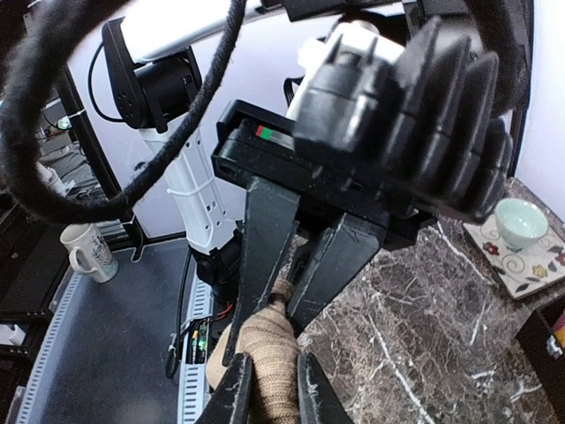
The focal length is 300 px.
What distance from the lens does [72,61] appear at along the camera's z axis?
0.447 meters

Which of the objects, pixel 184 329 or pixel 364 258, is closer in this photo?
pixel 364 258

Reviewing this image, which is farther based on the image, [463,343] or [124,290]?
[124,290]

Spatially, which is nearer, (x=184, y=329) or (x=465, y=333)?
(x=465, y=333)

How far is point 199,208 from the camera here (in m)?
0.387

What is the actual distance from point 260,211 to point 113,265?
2.159 ft

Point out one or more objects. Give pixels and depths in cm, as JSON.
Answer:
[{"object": "pale green cup", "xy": [517, 222], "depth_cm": 46.7}]

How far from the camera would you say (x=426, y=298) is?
449mm

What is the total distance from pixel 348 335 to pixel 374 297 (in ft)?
0.276

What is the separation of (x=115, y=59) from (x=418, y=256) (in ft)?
1.850

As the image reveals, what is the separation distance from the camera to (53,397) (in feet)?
1.268

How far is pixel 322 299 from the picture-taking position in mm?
117

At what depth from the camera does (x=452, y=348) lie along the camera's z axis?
0.367m

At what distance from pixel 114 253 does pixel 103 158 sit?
26.8 centimetres

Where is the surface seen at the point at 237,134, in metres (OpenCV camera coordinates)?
(-0.013, -0.029, 0.109)

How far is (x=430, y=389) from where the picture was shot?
0.329 meters

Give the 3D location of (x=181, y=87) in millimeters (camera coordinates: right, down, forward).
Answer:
(-104, -139, 307)

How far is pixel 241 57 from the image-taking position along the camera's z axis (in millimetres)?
507
